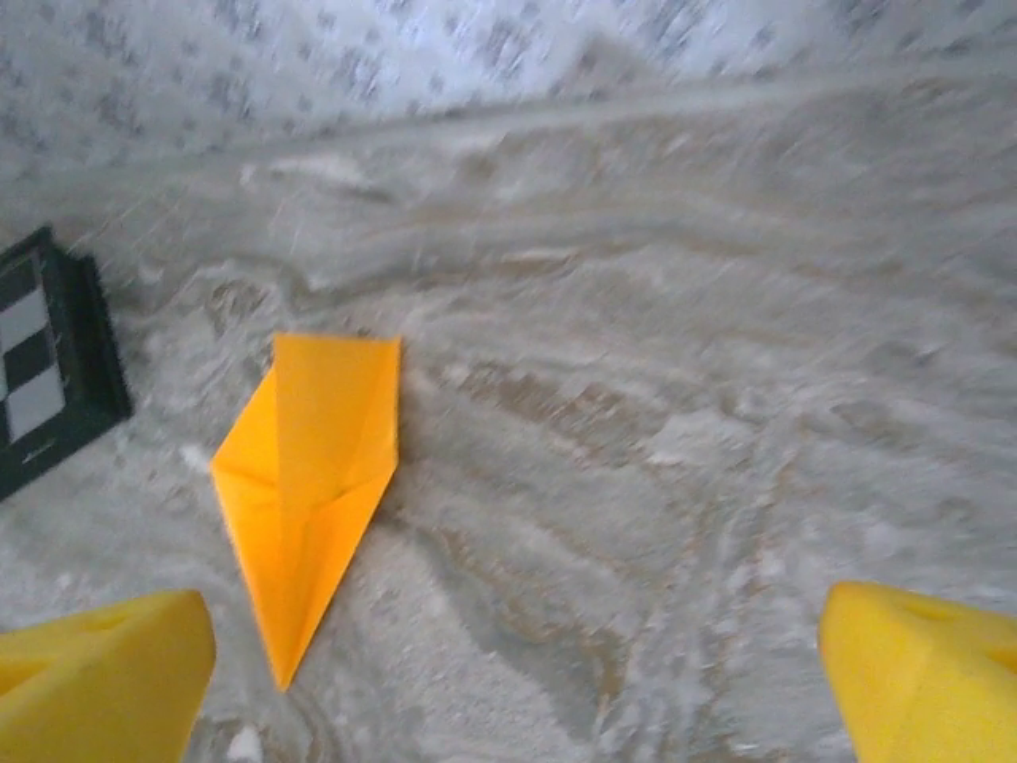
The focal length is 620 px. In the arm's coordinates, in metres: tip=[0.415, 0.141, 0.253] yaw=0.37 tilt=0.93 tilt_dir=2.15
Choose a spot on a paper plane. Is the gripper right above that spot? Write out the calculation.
Paper plane: at (305, 477)
Where the gripper would land: (647, 665)
Error right in the picture ≈ -0.176 m
Error up in the picture ≈ 0.099 m
Picture right, in the arm's axes = (cos(yaw), sin(yaw)) = (cos(0.37), sin(0.37)) = (0.932, 0.362)
Picture up, in the arm's axes = (-sin(yaw), cos(yaw)) = (-0.362, 0.932)
Move = error right × picture right + error up × picture up = -0.176 × (0.932, 0.362) + 0.099 × (-0.362, 0.932) = (-0.200, 0.029) m
Goal = tip + move = (0.415, 0.141) + (-0.200, 0.029) = (0.215, 0.170) m
Distance to move = √((-0.200)² + 0.029²) = 0.202 m
Lined up (within 0.02 m)? 0.202 ≥ 0.02, so no
